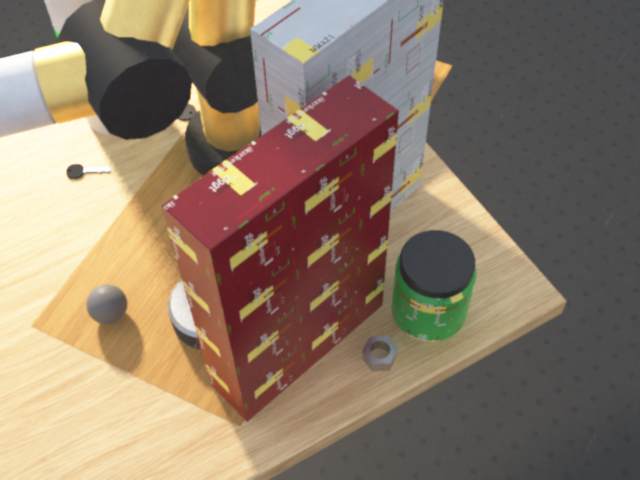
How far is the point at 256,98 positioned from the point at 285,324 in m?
0.290

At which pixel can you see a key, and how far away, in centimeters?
(81, 170), 103.2 centimeters

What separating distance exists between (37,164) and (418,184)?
46.8 centimetres

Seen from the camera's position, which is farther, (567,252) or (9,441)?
(567,252)

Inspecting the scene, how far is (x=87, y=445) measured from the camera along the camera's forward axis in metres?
0.832

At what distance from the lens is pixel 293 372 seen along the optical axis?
33.45 inches

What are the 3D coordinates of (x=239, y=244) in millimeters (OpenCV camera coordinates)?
(-59, 3, 619)

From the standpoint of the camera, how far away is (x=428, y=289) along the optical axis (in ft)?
2.666

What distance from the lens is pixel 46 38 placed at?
2.275m

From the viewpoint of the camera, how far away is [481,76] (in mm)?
2164

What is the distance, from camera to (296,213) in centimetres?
65.3

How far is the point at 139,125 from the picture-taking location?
75.7cm

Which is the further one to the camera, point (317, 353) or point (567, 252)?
point (567, 252)

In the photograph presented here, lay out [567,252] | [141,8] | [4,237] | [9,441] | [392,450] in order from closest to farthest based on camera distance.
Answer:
[141,8], [9,441], [4,237], [392,450], [567,252]

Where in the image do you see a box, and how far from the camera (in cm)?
[288, 243], 67.3 cm

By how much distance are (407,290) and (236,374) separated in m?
0.192

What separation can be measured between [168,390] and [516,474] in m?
0.914

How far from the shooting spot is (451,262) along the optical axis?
0.829m

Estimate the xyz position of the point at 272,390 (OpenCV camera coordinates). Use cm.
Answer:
(-4.7, 14.9, 83.9)
